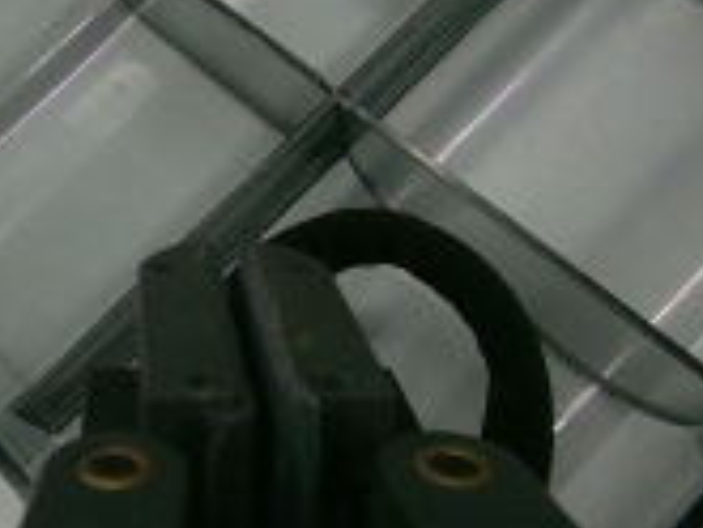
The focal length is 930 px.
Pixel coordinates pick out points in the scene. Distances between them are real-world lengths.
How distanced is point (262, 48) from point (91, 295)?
4.6cm

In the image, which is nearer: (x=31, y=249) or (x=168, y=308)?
(x=168, y=308)

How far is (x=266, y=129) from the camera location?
0.15m

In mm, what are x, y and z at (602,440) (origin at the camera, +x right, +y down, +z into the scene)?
(33, 24, 134)

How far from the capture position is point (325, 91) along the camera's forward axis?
12.8 centimetres

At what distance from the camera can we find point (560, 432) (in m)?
0.13

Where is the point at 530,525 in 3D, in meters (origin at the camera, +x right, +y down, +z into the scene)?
(0.011, 0.017, 0.065)

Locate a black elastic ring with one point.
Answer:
(453,295)

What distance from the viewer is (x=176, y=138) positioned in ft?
0.49

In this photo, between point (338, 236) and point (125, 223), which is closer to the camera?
point (338, 236)

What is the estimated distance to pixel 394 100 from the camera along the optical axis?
0.15 metres

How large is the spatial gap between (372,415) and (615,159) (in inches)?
3.43

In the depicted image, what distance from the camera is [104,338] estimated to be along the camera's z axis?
0.13 m

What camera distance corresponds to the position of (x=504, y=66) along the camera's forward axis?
0.503 ft

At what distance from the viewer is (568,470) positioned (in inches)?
5.24

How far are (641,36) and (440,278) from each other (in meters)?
0.07

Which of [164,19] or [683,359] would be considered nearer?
[683,359]

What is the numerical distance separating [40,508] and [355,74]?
0.09 m
